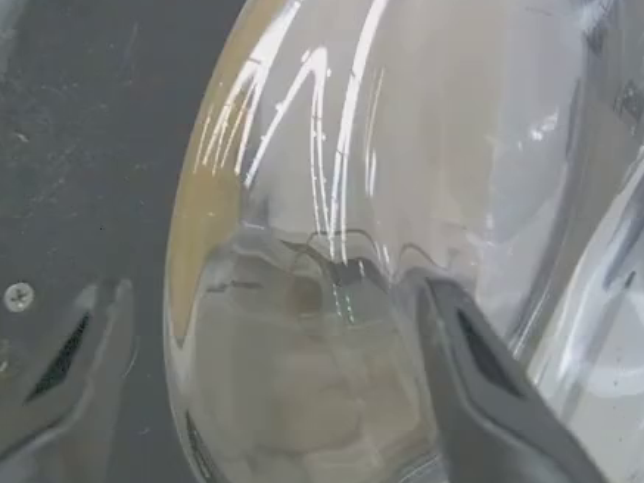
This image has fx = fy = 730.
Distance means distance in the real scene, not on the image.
Estimate the distance that separates the spot at column 214, row 441 and the spot at column 638, row 233.
Answer:
17.1cm
what depth is the spot at column 638, row 233 at
Answer:
27.0cm
How far does the spot at column 506, row 109 lie from the point of view of this shot?
Answer:
23.0cm
What's the depth to the spot at column 546, row 158?
Answer:
24.0cm
From this vantage point, how far off is the spot at column 214, row 441?
Answer:
22.9cm
How far back from the lens is the spot at column 391, row 161?
Answer:
21.1cm
